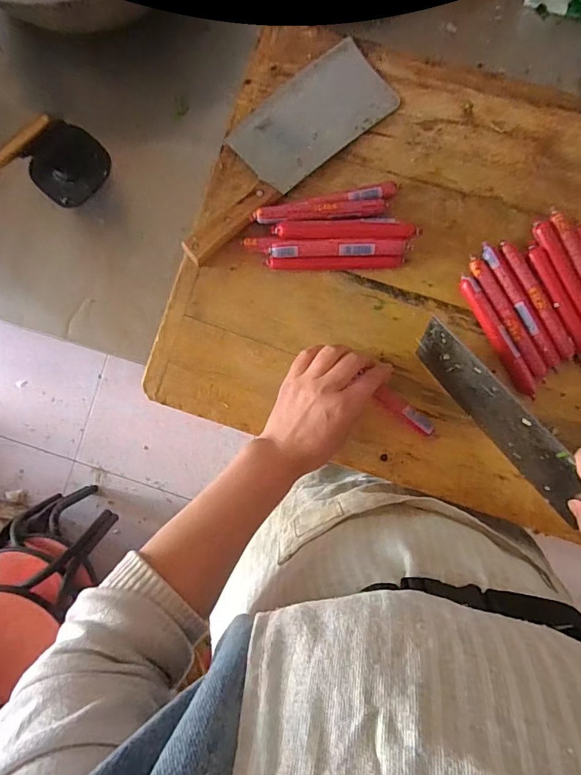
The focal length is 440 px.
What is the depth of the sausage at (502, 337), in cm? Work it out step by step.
Opposite edges: (463, 276), (533, 398)
Physical size ≈ 14.1 cm
Size in pixels = sqrt((533 - 463)^2 + (398 - 276)^2) = 141 px
Depth = focal length * physical size / size in pixels = 440 * 14.1 / 141 = 44.0 cm
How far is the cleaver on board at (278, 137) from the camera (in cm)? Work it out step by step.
Opposite edges: (183, 248), (389, 85)
Physical size ≈ 27.6 cm
Size in pixels = sqrt((389 - 183)^2 + (248 - 85)^2) = 263 px
Depth = focal length * physical size / size in pixels = 440 * 27.6 / 263 = 46.2 cm
